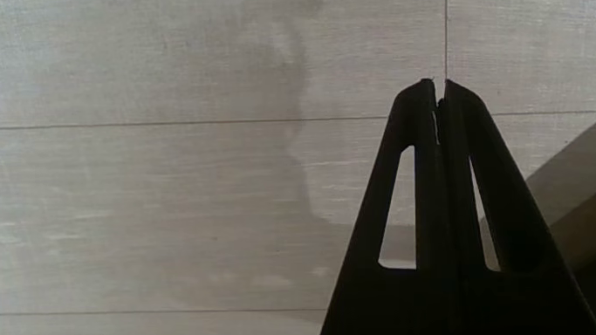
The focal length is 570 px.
Of the surface at (23,191) and the surface at (271,111), the camera is closer to the surface at (271,111).
Of the surface at (233,60) and the surface at (115,259), the lower depth value goes to the surface at (233,60).
Seen from the camera, the surface at (188,112) lies at a depth of 48 centimetres.
From the lens, the surface at (0,17) is about 47 centimetres away.
